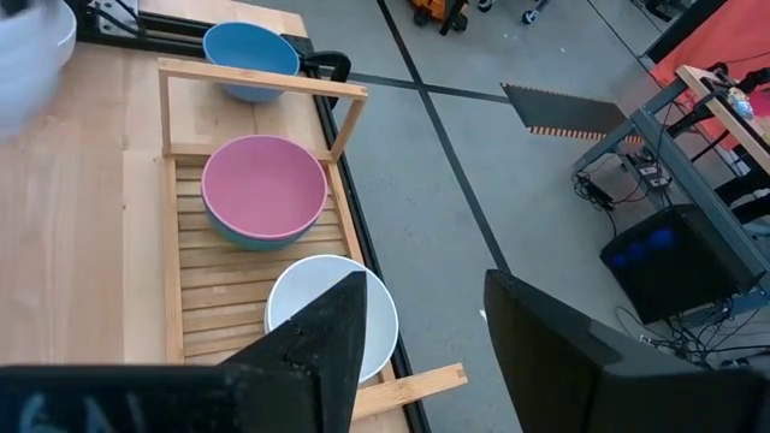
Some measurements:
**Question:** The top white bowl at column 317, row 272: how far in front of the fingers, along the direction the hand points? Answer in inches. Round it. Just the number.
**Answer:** 12

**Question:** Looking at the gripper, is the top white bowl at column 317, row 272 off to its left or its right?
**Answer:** left

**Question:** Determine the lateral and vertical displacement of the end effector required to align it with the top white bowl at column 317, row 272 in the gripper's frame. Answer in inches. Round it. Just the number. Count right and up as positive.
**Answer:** [-4, -6]

